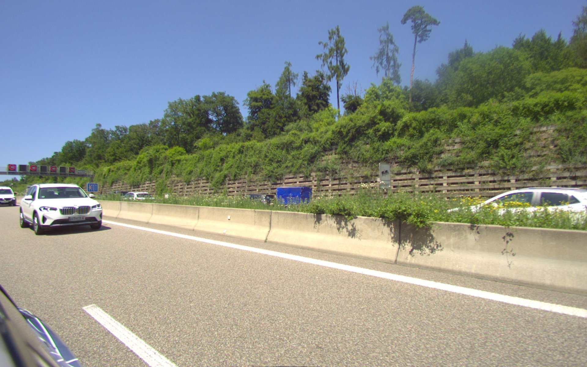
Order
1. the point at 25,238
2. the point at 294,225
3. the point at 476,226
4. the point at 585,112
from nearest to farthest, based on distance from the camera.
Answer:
1. the point at 476,226
2. the point at 294,225
3. the point at 25,238
4. the point at 585,112

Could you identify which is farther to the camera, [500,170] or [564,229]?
[500,170]

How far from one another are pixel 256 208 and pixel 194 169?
154 ft

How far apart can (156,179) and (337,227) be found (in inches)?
2484

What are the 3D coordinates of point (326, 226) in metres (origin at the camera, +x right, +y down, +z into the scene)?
(0.85, 0.96, 6.85)

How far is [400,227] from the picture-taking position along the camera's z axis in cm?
581

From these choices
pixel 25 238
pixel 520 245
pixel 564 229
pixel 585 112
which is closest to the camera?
pixel 564 229

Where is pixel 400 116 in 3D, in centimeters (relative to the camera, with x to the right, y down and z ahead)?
(1136, -651, 3112)

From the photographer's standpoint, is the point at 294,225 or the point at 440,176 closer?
the point at 294,225

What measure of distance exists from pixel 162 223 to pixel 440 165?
23909mm

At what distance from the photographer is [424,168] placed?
2755 centimetres

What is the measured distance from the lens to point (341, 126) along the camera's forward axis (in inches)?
1333

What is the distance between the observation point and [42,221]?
35.4 feet

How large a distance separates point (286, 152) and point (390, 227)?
34518 millimetres

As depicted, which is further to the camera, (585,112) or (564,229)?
(585,112)

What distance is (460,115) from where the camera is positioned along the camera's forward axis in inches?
1090

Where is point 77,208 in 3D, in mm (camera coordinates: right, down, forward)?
(-7999, 942, 11520)

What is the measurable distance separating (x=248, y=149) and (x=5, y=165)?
62.1 metres

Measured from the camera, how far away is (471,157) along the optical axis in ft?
82.9

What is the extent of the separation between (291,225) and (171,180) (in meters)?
55.9

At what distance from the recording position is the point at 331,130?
119 feet

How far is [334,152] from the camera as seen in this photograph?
115ft

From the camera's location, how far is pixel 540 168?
22.3m
